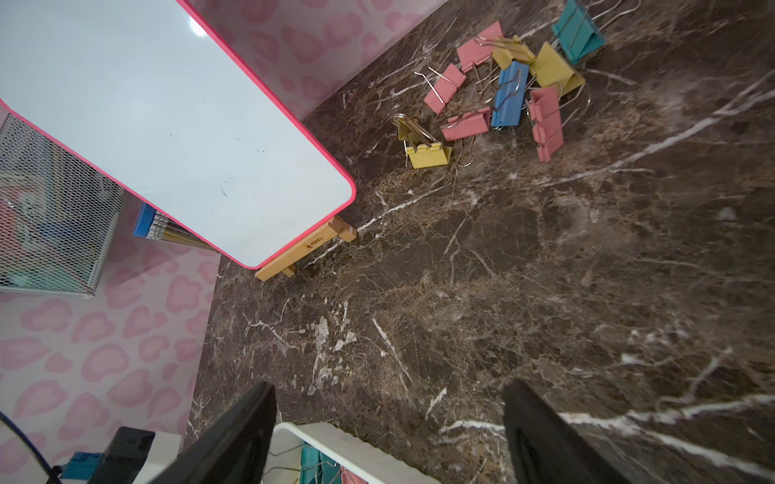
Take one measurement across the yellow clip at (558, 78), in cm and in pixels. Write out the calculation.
Actual span ≈ 4.9 cm
Endpoints: (536, 56), (571, 91)
Span in pixels = √((571 − 536)² + (91 − 56)²) = 49 px
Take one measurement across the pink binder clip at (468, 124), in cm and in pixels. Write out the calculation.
Actual span ≈ 5.2 cm
Endpoints: (442, 132), (489, 118)
Span in pixels = √((489 − 442)² + (132 − 118)²) = 49 px
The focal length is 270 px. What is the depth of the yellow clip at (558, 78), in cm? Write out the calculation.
Distance = focal length × actual span ÷ span in pixels = 270 × 4.9 ÷ 49 = 27.0 cm
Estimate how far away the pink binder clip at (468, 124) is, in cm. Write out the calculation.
Distance = focal length × actual span ÷ span in pixels = 270 × 5.2 ÷ 49 = 28.7 cm
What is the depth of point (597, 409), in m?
0.19
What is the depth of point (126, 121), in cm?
32.0
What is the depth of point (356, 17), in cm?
45.8
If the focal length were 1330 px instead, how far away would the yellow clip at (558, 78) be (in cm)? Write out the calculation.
Distance = focal length × actual span ÷ span in pixels = 1330 × 4.9 ÷ 49 = 133.0 cm
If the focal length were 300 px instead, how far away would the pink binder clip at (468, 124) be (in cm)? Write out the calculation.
Distance = focal length × actual span ÷ span in pixels = 300 × 5.2 ÷ 49 = 31.8 cm
